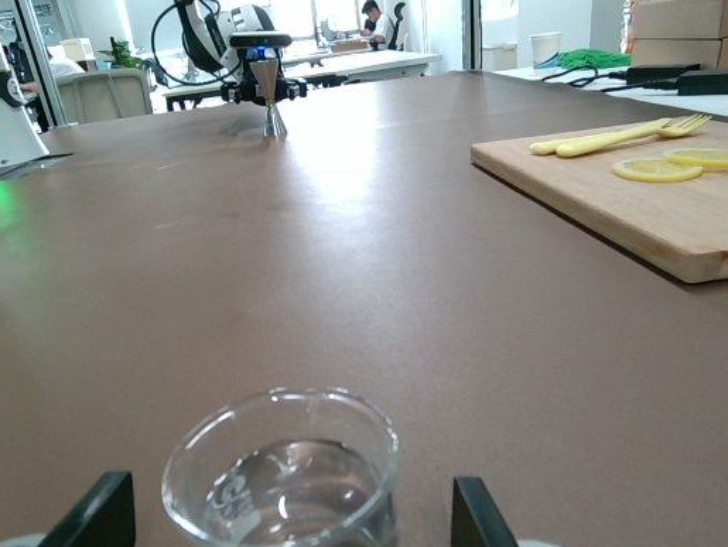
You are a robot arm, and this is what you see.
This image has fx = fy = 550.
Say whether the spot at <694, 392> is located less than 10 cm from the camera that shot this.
no
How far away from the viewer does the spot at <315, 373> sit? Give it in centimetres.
about 24.5 cm
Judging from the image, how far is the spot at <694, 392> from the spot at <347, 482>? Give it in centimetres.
about 13.6 cm
